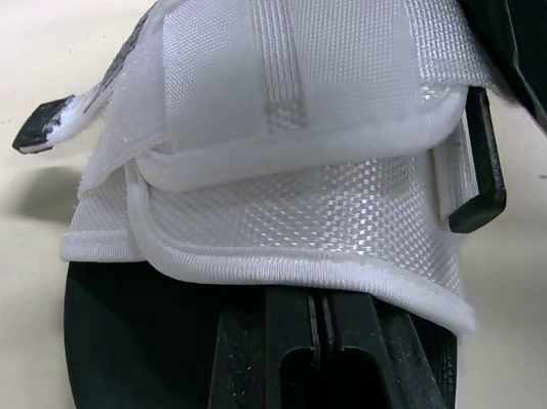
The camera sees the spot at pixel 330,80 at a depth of 3in.
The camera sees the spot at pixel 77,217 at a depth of 4in.
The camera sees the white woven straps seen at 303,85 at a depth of 3in.
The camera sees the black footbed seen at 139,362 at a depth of 4in.
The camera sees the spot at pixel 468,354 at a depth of 4in.
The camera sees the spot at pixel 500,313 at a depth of 4in.
